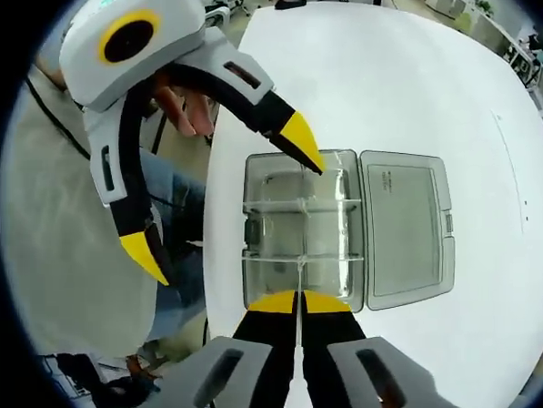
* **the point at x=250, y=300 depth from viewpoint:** 7in.
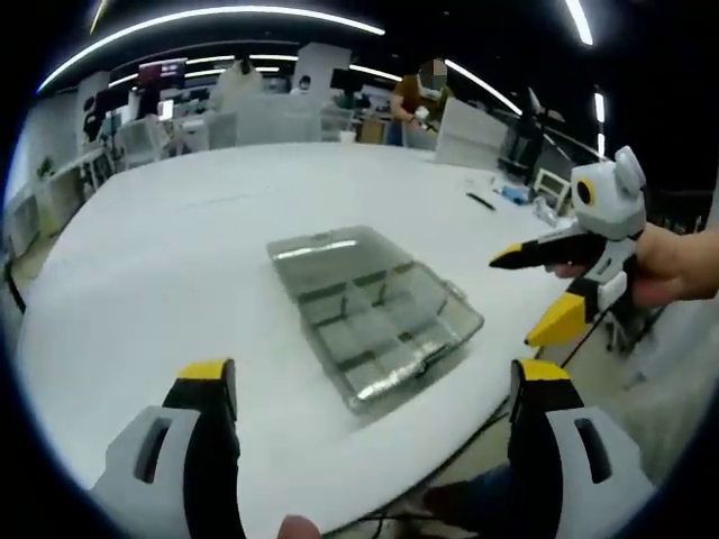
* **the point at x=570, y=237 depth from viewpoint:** 7in.
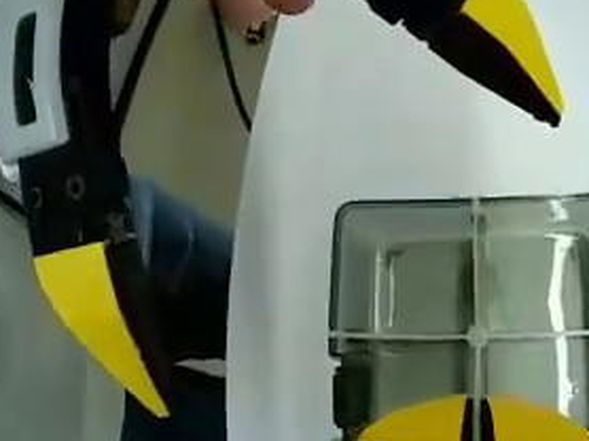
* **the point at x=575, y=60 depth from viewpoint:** 8in.
